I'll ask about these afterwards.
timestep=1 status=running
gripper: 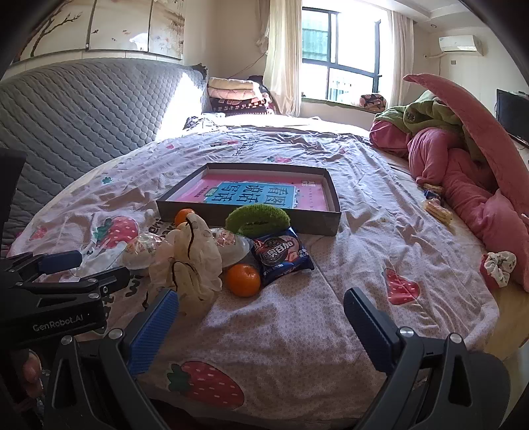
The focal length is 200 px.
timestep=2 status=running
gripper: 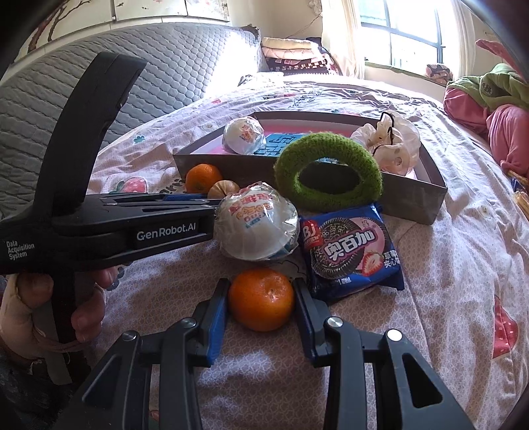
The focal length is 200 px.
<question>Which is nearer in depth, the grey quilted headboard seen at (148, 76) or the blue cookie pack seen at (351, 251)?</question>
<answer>the blue cookie pack</answer>
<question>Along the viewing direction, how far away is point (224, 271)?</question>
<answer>around 13.7 cm</answer>
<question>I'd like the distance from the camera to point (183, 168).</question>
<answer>around 23.5 cm</answer>
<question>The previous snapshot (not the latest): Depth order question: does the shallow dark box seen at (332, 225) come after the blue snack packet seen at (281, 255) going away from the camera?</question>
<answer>yes</answer>
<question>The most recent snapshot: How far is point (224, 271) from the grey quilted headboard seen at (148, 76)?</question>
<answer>around 94.8 cm</answer>
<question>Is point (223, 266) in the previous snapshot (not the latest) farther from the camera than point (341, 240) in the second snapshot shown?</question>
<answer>yes</answer>
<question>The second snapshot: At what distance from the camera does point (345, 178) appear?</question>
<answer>around 15.2 cm</answer>
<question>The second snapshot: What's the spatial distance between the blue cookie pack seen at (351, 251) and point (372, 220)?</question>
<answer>around 2.8 cm</answer>
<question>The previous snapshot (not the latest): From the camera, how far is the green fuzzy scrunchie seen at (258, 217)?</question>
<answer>around 23.6 cm</answer>
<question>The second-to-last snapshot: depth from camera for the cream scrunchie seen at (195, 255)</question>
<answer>around 17.6 cm</answer>
